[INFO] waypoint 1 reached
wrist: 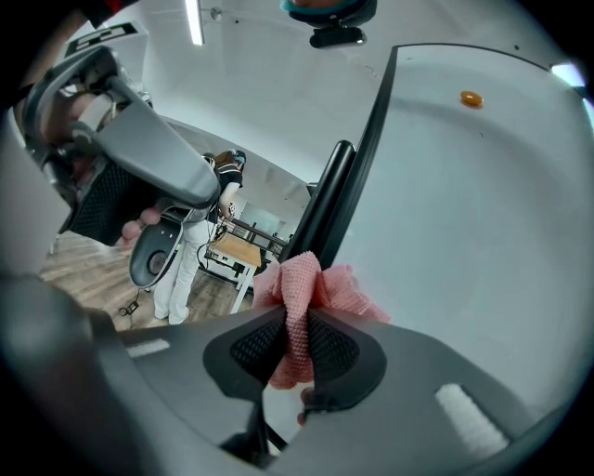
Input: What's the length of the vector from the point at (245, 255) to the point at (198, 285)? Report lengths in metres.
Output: ~0.95 m.
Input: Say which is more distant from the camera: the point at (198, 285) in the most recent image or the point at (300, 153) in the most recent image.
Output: The point at (300, 153) in the most recent image.
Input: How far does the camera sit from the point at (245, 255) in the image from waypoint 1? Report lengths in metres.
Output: ~1.25 m.
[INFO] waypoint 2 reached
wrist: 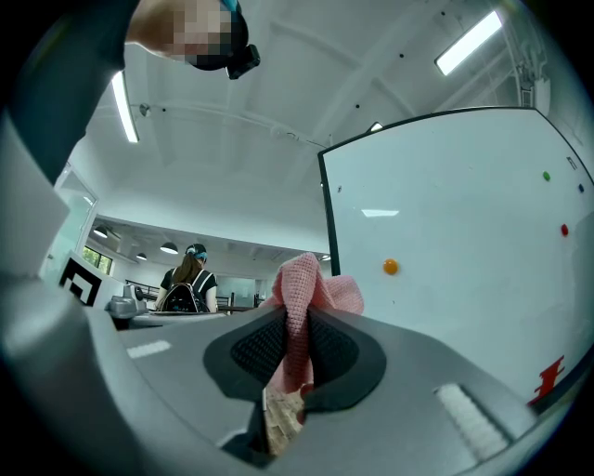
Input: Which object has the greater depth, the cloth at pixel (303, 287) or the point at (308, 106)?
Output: The point at (308, 106).
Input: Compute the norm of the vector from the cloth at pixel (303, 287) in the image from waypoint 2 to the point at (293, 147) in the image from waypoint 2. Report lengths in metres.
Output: ~2.76 m.
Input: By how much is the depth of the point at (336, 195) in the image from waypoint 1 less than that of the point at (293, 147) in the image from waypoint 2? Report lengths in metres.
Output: 2.18 m.
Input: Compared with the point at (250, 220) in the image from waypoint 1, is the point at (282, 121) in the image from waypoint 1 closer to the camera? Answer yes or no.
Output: Yes.
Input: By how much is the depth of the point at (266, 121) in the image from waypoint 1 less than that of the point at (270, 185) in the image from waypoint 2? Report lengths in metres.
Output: 0.96 m.
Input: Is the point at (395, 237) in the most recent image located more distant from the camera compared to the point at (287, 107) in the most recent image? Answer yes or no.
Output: No.
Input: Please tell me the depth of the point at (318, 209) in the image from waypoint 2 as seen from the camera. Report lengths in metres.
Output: ~3.56 m.
